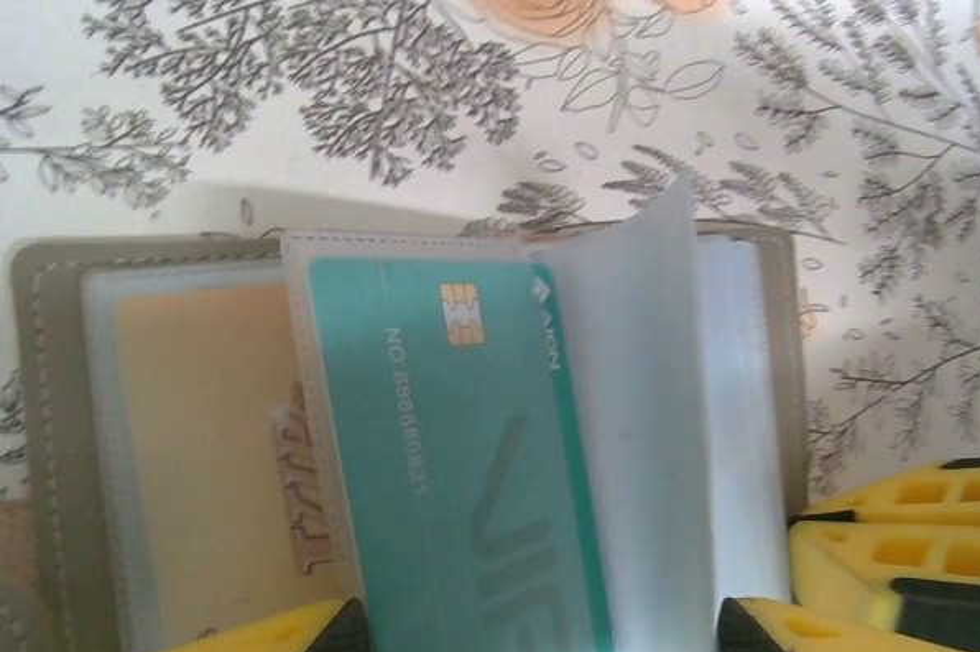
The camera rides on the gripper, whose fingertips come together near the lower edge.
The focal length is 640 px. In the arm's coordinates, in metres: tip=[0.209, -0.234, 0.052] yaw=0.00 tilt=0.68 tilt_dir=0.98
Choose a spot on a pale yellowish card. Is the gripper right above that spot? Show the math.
Pale yellowish card: pixel (209, 373)
Spot straight below the gripper: (499, 603)
Error right in the picture ≈ -0.047 m
Error up in the picture ≈ 0.041 m
Picture right, in the arm's axes = (cos(yaw), sin(yaw)) = (cos(0.00), sin(0.00)) = (1.000, 0.000)
Picture up, in the arm's axes = (-sin(yaw), cos(yaw)) = (0.000, 1.000)
Move = error right * picture right + error up * picture up = -0.047 * (1.000, 0.000) + 0.041 * (0.000, 1.000) = (-0.047, 0.041) m
Target = tip + move = (0.209, -0.234) + (-0.047, 0.041) = (0.162, -0.193) m
Length of the move = sqrt((-0.047)^2 + 0.041^2) = 0.062 m
Lined up (within 0.02 m)? 0.062 >= 0.02, so no
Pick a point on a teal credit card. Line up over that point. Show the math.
Teal credit card: pixel (444, 352)
Spot straight below the gripper: (499, 603)
Error right in the picture ≈ -0.010 m
Error up in the picture ≈ 0.043 m
Picture right, in the arm's axes = (cos(yaw), sin(yaw)) = (cos(0.00), sin(0.00)) = (1.000, 0.000)
Picture up, in the arm's axes = (-sin(yaw), cos(yaw)) = (0.000, 1.000)
Move = error right * picture right + error up * picture up = -0.010 * (1.000, 0.000) + 0.043 * (0.000, 1.000) = (-0.010, 0.043) m
Target = tip + move = (0.209, -0.234) + (-0.010, 0.043) = (0.199, -0.191) m
Length of the move = sqrt((-0.010)^2 + 0.043^2) = 0.044 m
Lined up already (within 0.02 m)? 0.044 >= 0.02, so no
